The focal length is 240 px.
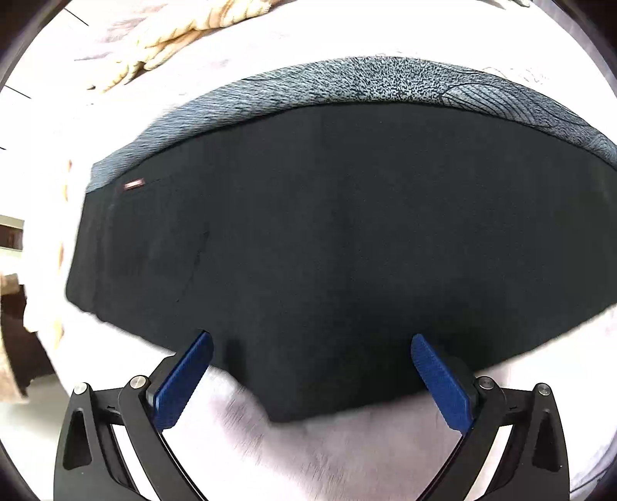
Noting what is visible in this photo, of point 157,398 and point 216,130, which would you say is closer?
point 157,398

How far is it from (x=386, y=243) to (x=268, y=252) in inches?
2.33

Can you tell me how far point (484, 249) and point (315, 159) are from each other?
0.096 metres

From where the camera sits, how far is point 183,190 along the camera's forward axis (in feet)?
0.467

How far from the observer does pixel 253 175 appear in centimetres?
12.8

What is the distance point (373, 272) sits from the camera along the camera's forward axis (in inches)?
4.21

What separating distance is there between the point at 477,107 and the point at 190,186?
0.185 meters

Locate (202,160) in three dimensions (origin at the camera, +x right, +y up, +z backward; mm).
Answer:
(-72, 66, -139)

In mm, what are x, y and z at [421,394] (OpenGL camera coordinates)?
(56, -67, -96)

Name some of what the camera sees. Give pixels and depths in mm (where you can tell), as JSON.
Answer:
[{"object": "grey patterned strip", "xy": [386, 82]}, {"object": "black pants", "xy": [327, 239], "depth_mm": 113}]

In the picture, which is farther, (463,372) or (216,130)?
(216,130)

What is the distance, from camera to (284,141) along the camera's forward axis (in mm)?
123

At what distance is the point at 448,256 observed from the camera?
96mm

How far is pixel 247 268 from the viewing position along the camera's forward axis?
0.127 meters

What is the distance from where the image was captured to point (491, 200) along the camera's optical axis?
90 mm

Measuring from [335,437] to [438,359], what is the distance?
73 mm

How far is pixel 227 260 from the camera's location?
132mm

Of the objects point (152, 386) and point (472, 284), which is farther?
point (472, 284)
